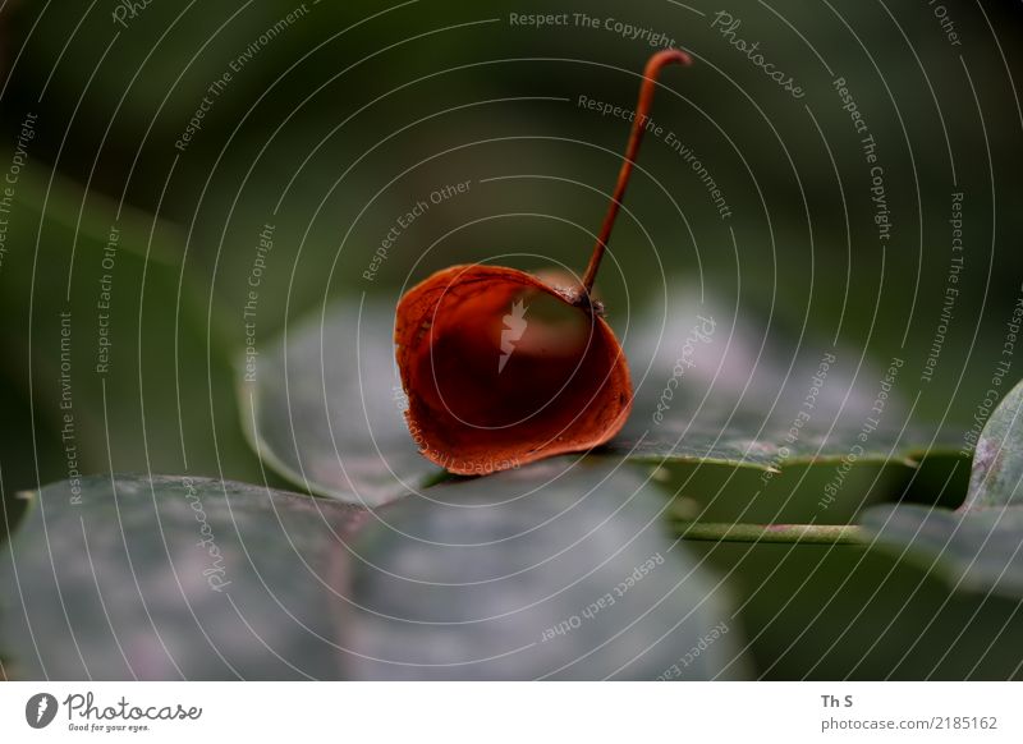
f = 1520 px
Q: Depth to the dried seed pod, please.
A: 15.3 centimeters
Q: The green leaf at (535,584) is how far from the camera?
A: 13.6 centimeters
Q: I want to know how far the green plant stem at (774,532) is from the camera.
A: 14.3 centimeters
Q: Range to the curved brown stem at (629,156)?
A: 13.7 centimeters
